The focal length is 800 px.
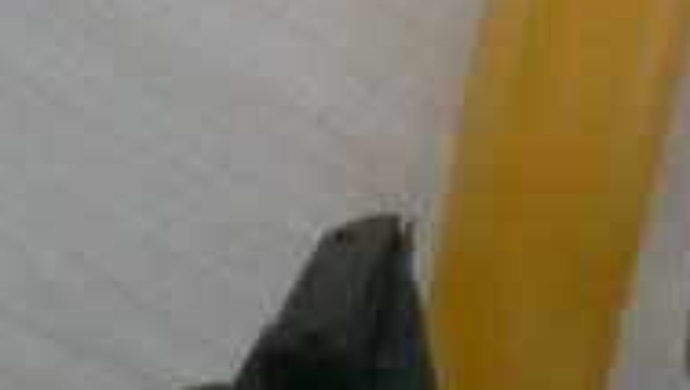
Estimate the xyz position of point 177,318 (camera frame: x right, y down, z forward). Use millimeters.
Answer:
(-40, 30, 201)

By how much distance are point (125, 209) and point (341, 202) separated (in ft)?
0.173

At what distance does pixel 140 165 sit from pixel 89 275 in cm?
3.1

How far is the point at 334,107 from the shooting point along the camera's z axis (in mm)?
184

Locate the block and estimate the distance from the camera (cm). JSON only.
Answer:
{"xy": [600, 60], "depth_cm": 12.5}

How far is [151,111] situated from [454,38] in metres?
0.073

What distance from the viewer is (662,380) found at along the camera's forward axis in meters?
0.175

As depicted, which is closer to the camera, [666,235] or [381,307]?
[381,307]

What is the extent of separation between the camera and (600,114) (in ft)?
0.414

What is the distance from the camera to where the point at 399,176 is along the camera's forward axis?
0.182m

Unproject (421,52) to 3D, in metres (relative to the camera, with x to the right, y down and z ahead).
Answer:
(0.018, -0.032, 0.178)

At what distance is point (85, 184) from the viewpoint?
0.202 meters

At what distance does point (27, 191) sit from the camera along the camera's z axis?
0.206 m

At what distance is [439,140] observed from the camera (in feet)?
0.586

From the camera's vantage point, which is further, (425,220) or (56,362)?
(56,362)

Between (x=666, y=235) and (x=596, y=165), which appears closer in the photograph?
(x=596, y=165)

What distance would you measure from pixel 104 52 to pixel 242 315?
69 mm

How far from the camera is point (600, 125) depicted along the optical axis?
127 millimetres
